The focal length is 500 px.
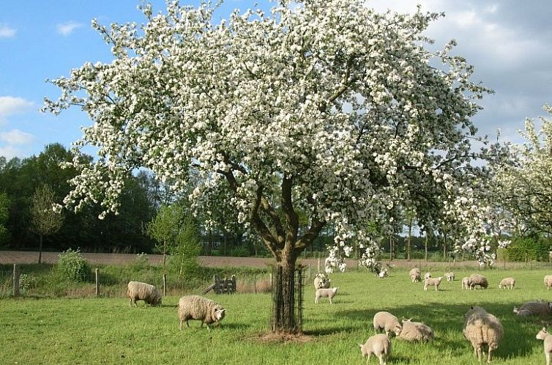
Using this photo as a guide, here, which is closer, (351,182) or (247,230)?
(351,182)

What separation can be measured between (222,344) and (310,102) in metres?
8.05

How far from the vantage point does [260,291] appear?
121 ft

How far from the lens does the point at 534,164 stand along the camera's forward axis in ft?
79.8

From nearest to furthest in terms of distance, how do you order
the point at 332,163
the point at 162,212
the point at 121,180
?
the point at 332,163
the point at 121,180
the point at 162,212

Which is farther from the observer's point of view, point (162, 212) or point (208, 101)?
point (162, 212)

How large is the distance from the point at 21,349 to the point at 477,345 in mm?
13482

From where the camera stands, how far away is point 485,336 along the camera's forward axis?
44.0ft

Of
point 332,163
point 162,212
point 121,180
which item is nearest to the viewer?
point 332,163

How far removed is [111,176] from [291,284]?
23.1ft

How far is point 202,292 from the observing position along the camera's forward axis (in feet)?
114

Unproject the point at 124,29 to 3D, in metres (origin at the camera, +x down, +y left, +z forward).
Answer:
(-5.17, 5.15, 17.05)

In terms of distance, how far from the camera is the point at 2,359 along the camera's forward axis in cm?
1434

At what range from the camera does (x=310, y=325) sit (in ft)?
62.4

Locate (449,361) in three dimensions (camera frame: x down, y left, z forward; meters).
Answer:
(4.66, -4.51, 13.10)

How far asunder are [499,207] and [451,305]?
10206mm

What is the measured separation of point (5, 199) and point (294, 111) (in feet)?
158

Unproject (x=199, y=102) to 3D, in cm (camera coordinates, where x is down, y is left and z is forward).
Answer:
(-242, 231, 1516)

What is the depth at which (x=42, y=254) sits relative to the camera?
5831cm

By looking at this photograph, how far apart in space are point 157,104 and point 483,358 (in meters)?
12.2

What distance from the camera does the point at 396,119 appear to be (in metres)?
16.3

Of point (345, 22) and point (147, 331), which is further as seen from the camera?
point (147, 331)

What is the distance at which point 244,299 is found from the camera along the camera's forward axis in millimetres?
30188
